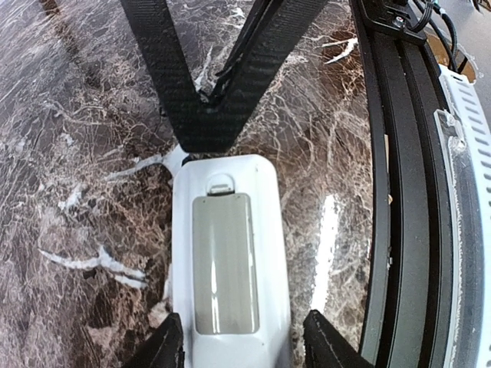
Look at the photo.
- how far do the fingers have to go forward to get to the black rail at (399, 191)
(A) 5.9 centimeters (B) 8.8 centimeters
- (A) 5.9 centimeters
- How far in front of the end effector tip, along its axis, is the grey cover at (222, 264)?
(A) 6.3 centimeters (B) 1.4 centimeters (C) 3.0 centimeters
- (B) 1.4 centimeters
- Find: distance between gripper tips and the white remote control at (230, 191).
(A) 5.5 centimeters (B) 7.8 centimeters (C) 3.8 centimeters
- (A) 5.5 centimeters
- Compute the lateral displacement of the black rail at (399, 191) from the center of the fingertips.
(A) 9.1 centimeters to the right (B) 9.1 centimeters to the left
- (A) 9.1 centimeters to the right
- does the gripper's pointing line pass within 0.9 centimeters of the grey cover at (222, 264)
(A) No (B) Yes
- (A) No
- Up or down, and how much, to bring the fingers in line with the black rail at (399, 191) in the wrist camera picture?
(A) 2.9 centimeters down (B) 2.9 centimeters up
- (B) 2.9 centimeters up
